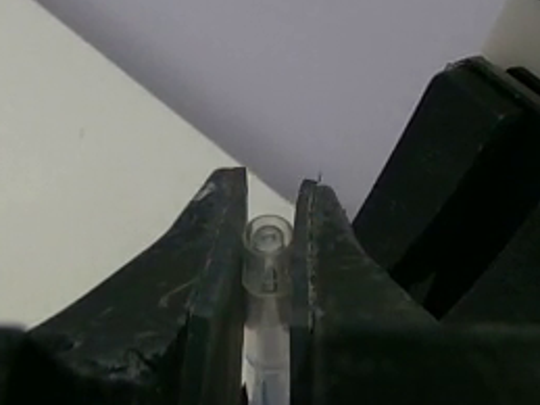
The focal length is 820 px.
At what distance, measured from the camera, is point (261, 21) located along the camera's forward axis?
2.714 feet

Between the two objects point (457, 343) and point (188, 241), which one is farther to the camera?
point (188, 241)

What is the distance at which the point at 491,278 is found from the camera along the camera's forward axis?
0.573 ft

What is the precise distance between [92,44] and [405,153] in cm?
78.5

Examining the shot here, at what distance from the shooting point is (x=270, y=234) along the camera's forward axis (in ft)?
0.43

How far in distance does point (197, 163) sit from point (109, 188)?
0.11 metres

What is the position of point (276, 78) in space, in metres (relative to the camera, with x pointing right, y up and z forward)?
(0.007, 0.130, 0.849)

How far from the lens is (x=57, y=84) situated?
31.43 inches

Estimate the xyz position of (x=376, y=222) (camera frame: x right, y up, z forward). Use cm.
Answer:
(2.5, -0.4, 19.0)

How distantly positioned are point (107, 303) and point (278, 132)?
791 mm

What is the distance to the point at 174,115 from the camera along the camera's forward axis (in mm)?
862

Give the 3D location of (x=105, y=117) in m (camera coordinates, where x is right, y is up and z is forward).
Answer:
(-0.160, 0.083, 0.800)

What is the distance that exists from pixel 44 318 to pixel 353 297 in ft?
1.81

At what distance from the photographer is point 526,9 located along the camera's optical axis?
18.7cm

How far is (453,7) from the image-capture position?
0.74 metres

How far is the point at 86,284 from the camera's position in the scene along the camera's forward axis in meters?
0.65

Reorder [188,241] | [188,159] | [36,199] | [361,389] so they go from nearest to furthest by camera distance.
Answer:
[361,389] < [188,241] < [36,199] < [188,159]

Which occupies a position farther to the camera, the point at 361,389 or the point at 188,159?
the point at 188,159

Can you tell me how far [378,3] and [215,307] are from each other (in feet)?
2.37

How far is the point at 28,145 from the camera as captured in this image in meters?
0.72

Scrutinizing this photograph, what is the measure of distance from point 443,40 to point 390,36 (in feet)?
0.17

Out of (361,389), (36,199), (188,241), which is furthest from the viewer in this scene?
(36,199)
